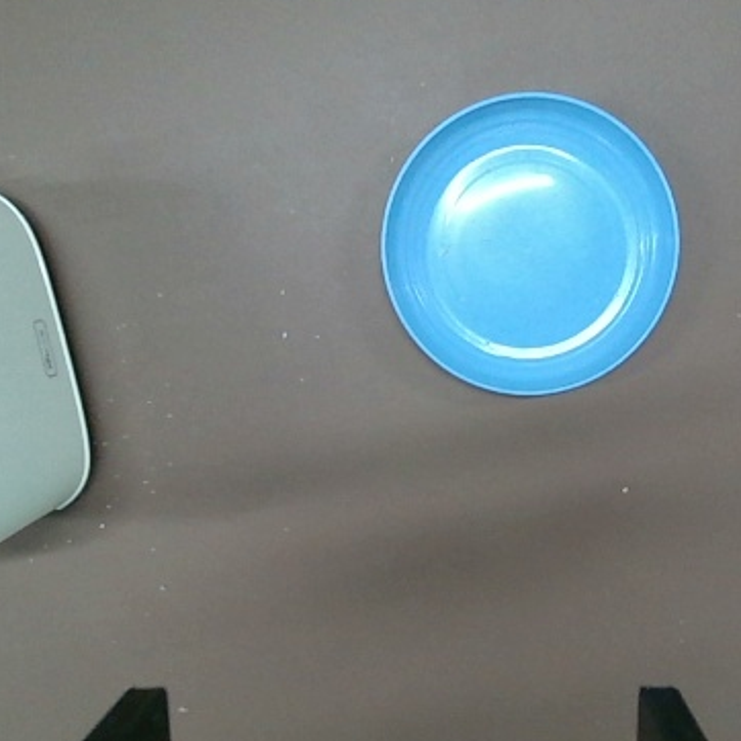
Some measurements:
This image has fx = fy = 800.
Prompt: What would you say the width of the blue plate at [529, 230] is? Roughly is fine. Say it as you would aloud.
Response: twenty centimetres

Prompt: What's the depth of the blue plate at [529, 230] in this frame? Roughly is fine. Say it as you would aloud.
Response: fifty-four centimetres

